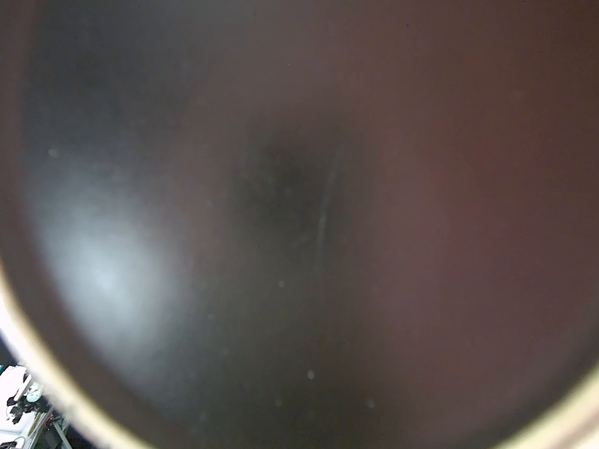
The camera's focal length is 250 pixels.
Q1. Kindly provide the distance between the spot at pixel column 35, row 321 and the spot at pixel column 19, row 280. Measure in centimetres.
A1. 0.8 centimetres

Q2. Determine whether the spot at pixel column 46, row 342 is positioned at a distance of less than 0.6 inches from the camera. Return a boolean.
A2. false

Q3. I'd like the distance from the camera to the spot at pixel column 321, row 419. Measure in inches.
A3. 1.9 inches

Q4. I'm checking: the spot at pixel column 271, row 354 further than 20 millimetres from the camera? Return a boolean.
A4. true

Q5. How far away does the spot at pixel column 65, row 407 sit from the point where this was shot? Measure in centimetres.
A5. 3.8 centimetres

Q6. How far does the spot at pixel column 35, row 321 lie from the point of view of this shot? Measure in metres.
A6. 0.040 metres

